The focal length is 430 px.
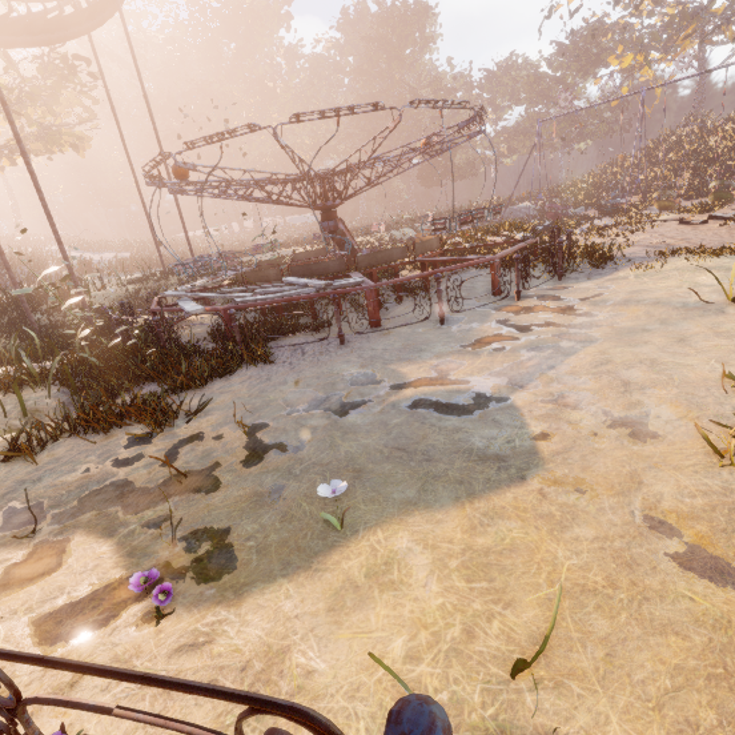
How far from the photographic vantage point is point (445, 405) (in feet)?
16.2

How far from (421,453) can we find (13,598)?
335cm

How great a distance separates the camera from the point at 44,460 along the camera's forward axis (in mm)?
5231

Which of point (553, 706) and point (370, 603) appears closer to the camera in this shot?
point (553, 706)

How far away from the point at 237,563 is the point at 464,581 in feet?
5.26

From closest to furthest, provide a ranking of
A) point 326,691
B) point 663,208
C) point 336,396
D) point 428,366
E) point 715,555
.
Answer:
point 326,691 < point 715,555 < point 336,396 < point 428,366 < point 663,208

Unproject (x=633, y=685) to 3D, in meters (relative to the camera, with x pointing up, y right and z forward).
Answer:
(-1.43, 1.19, 1.88)

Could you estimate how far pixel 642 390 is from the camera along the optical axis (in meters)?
4.40

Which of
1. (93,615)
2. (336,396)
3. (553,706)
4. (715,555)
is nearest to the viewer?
(553,706)

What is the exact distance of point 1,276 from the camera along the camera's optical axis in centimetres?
2457

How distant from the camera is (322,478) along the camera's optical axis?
3892 millimetres

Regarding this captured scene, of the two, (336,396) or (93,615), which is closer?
(93,615)

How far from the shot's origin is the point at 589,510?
298cm

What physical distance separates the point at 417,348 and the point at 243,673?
5.55 metres

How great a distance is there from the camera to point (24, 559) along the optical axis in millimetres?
3470

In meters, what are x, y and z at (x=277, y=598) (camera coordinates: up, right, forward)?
(-1.47, -0.57, 2.65)

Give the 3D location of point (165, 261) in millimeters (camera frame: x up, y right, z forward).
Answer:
(9022, -17361, 36815)

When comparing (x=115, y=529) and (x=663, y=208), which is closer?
(x=115, y=529)

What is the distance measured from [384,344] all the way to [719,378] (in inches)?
186

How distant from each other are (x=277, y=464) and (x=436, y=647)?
2494 millimetres

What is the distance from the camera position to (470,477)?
3548 millimetres

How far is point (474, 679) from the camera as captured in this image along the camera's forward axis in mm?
1991

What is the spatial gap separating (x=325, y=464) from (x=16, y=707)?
2811 millimetres
